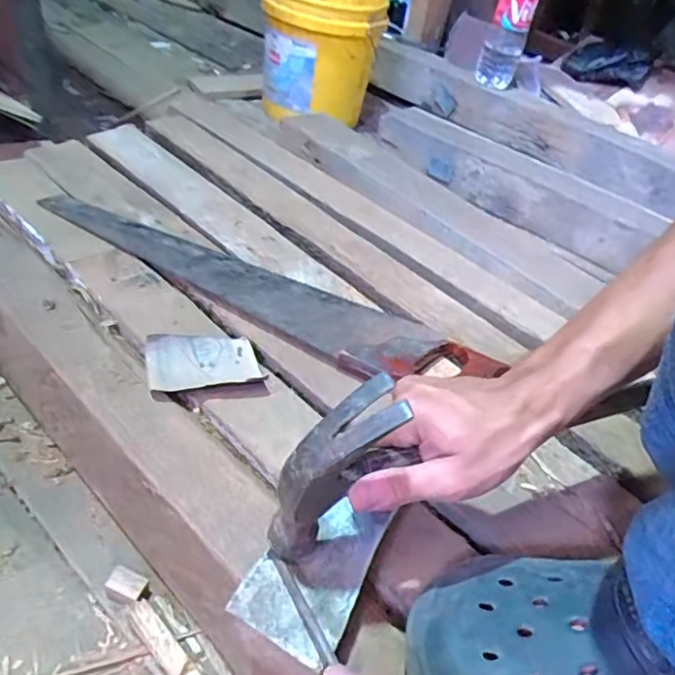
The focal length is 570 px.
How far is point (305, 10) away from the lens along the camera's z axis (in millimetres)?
1183

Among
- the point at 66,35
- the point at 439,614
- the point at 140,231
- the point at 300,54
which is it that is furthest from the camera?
the point at 66,35

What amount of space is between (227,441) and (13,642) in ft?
0.73

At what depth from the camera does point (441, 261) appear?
2.536 feet

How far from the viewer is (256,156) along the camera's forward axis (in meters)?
0.92

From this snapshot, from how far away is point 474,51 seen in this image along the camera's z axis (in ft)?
4.83

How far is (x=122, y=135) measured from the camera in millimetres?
860

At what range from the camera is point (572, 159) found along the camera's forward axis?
1.17 m

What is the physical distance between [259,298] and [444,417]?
0.33m

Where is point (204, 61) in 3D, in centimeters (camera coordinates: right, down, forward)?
(-38.6, -79.9, 163.7)

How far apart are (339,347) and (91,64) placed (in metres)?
1.51

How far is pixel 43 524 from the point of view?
518mm

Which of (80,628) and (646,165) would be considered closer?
(80,628)

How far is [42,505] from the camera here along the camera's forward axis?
1.738ft

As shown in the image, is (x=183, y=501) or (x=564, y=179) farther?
(x=564, y=179)

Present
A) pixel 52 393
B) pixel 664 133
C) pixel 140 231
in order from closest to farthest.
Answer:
pixel 52 393 < pixel 140 231 < pixel 664 133

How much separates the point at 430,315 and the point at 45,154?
581 millimetres

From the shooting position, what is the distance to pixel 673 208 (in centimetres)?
110.1

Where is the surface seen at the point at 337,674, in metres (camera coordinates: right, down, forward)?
(0.000, 0.173, 0.290)

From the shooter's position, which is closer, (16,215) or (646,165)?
(16,215)

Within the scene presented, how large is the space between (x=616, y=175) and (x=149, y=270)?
955mm

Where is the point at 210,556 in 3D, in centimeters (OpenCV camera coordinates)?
(-9.0, 15.5, 40.2)

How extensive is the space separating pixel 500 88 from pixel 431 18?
0.982ft
